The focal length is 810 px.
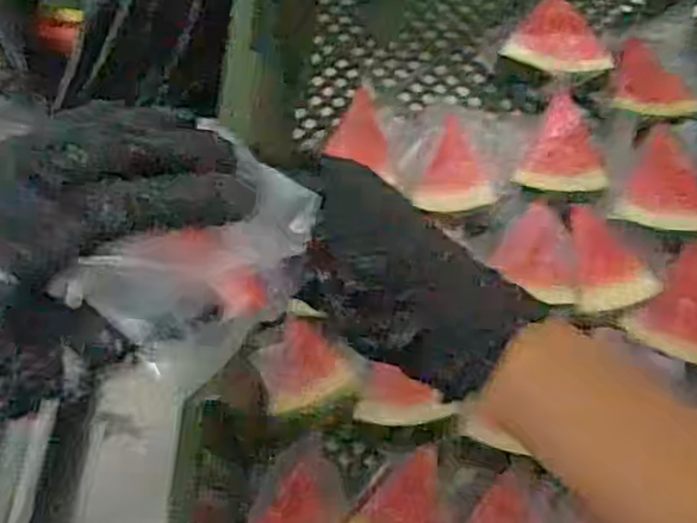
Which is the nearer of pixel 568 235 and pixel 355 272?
pixel 355 272

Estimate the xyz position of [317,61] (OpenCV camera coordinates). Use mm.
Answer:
(-26, -165, 664)

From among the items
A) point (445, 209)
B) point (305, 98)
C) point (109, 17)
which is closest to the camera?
point (109, 17)

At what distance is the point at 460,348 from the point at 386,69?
38.9 cm

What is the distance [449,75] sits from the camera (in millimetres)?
668

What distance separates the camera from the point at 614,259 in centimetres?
58.9

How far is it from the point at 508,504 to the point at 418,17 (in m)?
0.398

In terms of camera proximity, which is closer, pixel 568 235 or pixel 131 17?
pixel 131 17

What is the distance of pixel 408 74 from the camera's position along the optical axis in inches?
26.34

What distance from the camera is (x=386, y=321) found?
0.338m

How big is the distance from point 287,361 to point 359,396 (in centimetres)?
5.3

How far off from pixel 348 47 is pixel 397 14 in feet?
0.176

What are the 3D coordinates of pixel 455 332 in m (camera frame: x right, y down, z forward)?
(0.042, 0.029, 0.331)

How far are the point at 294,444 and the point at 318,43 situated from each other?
0.332 metres

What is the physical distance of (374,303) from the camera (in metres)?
0.338

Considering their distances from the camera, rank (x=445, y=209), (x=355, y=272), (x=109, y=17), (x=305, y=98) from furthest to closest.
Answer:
(x=305, y=98) > (x=445, y=209) > (x=109, y=17) > (x=355, y=272)

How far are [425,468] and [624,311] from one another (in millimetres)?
172

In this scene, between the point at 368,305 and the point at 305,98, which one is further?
the point at 305,98

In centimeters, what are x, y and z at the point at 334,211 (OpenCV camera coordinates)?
(-0.7, -2.1, 34.3)

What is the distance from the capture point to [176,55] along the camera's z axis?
1.750ft

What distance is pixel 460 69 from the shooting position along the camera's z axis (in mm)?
669

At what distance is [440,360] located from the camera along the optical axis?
33.5 centimetres

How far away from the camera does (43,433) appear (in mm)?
501
